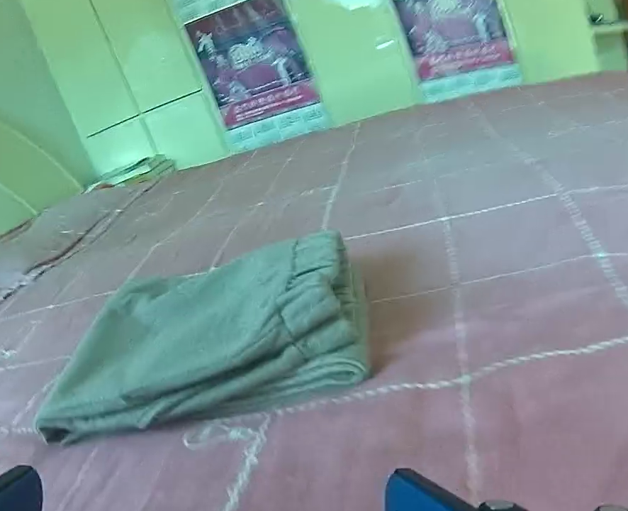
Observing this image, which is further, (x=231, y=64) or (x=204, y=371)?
(x=231, y=64)

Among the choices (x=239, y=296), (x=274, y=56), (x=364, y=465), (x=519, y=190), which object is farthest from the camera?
(x=274, y=56)

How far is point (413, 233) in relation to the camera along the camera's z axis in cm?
62.2

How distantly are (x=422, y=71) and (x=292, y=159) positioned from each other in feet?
2.972

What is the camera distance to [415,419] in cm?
33.8

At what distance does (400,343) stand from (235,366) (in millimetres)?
137

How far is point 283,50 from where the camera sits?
6.179ft

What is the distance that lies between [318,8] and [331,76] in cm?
26.2

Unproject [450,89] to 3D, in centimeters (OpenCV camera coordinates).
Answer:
(51.4, -62.0, 187.6)

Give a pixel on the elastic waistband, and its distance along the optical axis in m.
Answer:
[317,262], 0.490 m

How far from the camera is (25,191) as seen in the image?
1621 mm

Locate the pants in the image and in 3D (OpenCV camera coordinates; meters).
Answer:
(216, 341), at (-0.084, 0.074, 0.453)

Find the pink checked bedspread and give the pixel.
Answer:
[549,363]

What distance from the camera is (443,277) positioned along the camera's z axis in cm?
51.4

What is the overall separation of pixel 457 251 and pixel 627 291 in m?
0.201

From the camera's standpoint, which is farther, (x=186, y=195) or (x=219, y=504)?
(x=186, y=195)

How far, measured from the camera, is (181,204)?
1.156 meters

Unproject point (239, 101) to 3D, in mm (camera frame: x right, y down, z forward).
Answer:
(-266, -596, 1982)

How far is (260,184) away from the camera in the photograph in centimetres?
108.8

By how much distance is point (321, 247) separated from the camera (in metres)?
0.510
